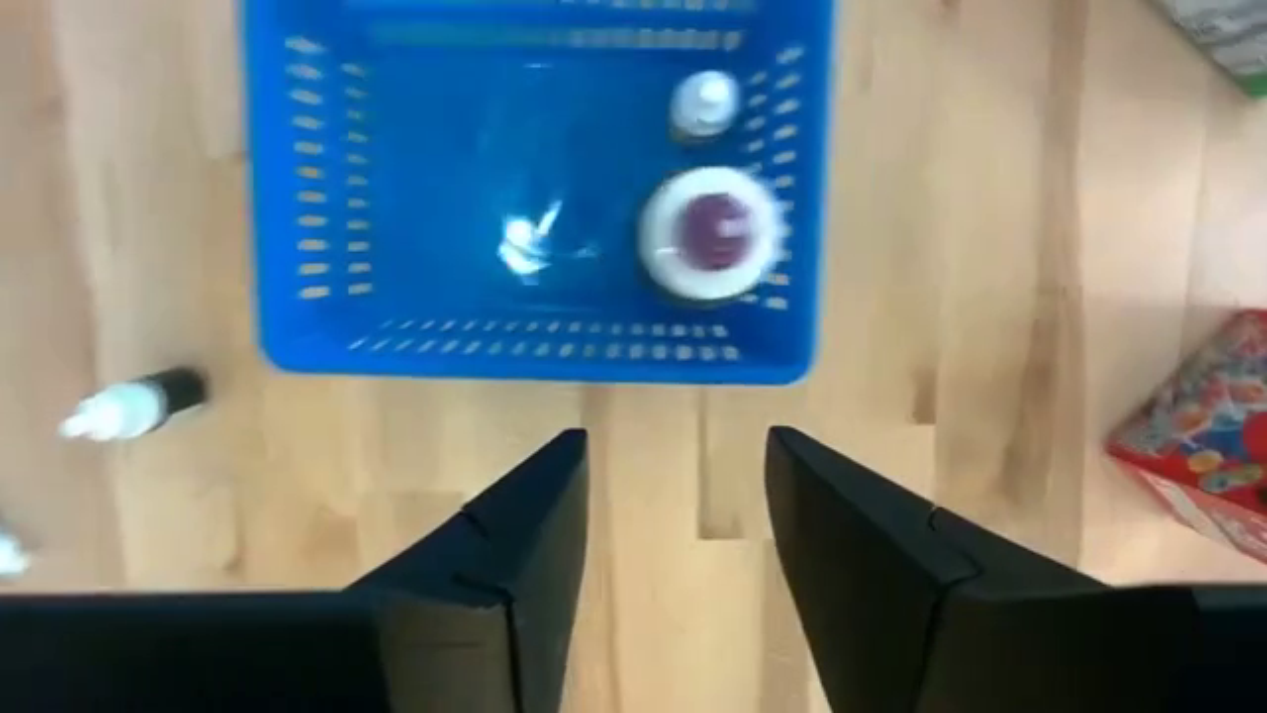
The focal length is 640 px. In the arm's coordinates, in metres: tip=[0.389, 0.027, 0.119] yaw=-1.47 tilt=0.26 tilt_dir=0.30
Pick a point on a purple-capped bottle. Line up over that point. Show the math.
Purple-capped bottle: at (707, 230)
Where the gripper would land: (681, 396)
Gap right in the picture ≈ 0.003 m
Gap up in the picture ≈ 0.041 m
Picture right, in the arm's axes = (cos(yaw), sin(yaw)) = (cos(-1.47), sin(-1.47)) = (0.101, -0.995)
Picture up, in the arm's axes = (-sin(yaw), cos(yaw)) = (0.995, 0.101)
Move = gap right * picture right + gap up * picture up = 0.003 * (0.101, -0.995) + 0.041 * (0.995, 0.101) = (0.041, 0.001) m
Target = tip + move = (0.389, 0.027) + (0.041, 0.001) = (0.430, 0.028) m
Length of the move = sqrt(0.041^2 + 0.001^2) = 0.041 m
Lined up before the move (within 0.02 m)? 0.041 >= 0.02, so no
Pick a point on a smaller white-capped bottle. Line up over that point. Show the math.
Smaller white-capped bottle: at (705, 103)
Where the gripper would land: (681, 396)
Gap right in the picture ≈ 0.006 m
Gap up in the picture ≈ 0.081 m
Picture right, in the arm's axes = (cos(yaw), sin(yaw)) = (cos(-1.47), sin(-1.47)) = (0.101, -0.995)
Picture up, in the arm's axes = (-sin(yaw), cos(yaw)) = (0.995, 0.101)
Move = gap right * picture right + gap up * picture up = 0.006 * (0.101, -0.995) + 0.081 * (0.995, 0.101) = (0.081, 0.002) m
Target = tip + move = (0.389, 0.027) + (0.081, 0.002) = (0.470, 0.029) m
Length of the move = sqrt(0.081^2 + 0.002^2) = 0.081 m
Lined up before the move (within 0.02 m)? 0.081 >= 0.02, so no
